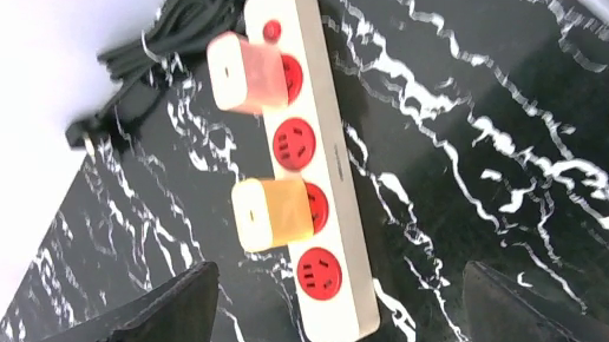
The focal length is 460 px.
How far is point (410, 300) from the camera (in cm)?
31.0
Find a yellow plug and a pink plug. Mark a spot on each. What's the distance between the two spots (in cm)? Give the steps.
Yellow plug: at (272, 215), depth ≈ 27.8 cm
Pink plug: at (246, 73), depth ≈ 27.7 cm
Difference across the image ≈ 8.7 cm
Depth difference = 27.8 - 27.7 = 0.1 cm
Distance = √(difference across the image² + depth difference²) = √(8.7² + 0.1²) = 8.7 cm
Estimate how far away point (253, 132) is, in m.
0.375
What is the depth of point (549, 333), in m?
0.089
